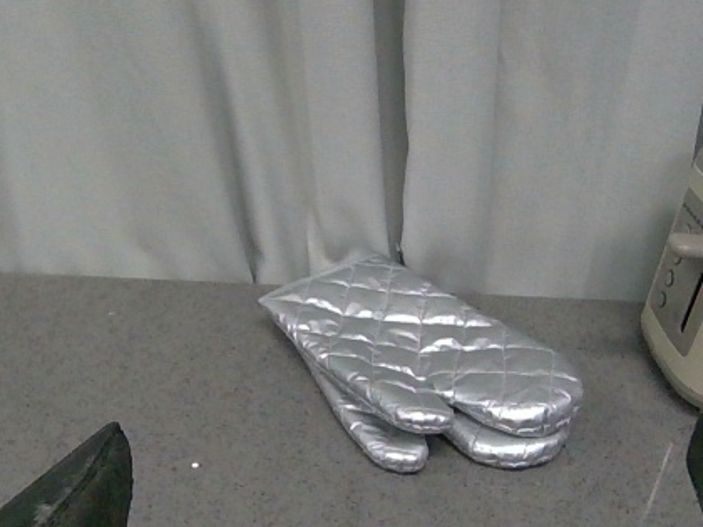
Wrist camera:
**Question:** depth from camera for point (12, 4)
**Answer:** 578 millimeters

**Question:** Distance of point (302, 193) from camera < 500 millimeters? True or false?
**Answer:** false

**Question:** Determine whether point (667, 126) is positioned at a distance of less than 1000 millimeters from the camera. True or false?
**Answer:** true

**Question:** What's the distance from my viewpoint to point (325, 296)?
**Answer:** 611 millimeters

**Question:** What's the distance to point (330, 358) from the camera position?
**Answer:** 532 millimeters

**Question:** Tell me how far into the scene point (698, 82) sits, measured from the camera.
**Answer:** 572 millimeters

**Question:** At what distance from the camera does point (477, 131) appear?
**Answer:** 603 millimeters

